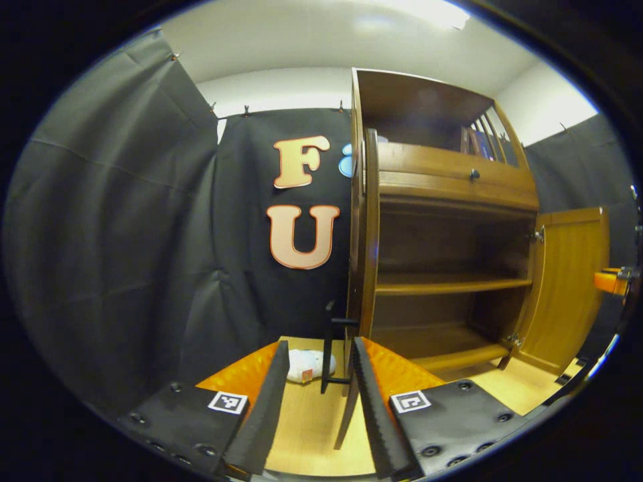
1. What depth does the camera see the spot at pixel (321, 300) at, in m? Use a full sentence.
From where the picture was taken, the spot at pixel (321, 300) is about 0.394m away.
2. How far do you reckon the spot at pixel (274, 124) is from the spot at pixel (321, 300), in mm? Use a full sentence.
Between the spot at pixel (274, 124) and the spot at pixel (321, 300), the distance is 412mm.
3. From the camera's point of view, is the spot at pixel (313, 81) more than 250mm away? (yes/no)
Yes.
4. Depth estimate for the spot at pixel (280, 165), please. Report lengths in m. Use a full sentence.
Looking through the camera, the spot at pixel (280, 165) is about 0.372m away.
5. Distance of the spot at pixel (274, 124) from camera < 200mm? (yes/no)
No.
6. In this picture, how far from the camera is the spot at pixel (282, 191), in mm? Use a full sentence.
Seen from the camera, the spot at pixel (282, 191) lies at a depth of 375mm.
